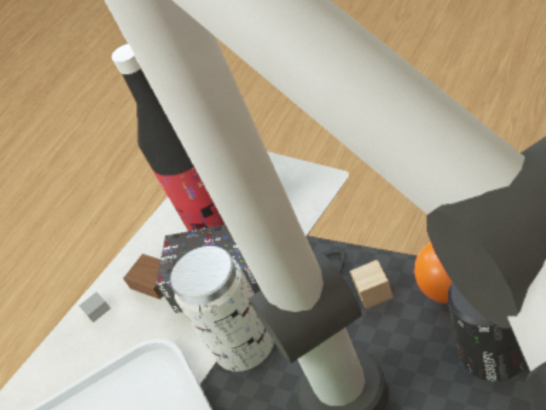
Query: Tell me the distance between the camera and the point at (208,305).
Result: Roughly 761mm from the viewpoint.
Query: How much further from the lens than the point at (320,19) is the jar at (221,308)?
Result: The gap is 385mm.
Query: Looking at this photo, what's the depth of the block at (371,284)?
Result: Approximately 840mm.
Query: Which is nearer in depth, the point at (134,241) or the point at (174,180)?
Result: Should be the point at (174,180).
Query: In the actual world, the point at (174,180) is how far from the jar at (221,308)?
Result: Roughly 199mm in a straight line.
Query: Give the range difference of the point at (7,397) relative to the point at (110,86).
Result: Something like -1664mm.
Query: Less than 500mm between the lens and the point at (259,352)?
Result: no
